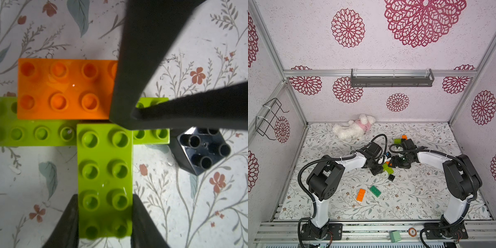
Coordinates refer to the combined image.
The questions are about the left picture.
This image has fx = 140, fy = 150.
The left-right offset of the black square near (202, 147) with respect to the end effector is 6.8 centimeters to the right.
The left-right offset of the long lime brick near (30, 133) with respect to the end effector is 4.7 centimeters to the left.
The gripper is lined up with the crosswise lime brick near (104, 167) once it moves 0.2 centimeters to the left and 3.3 centimeters up.
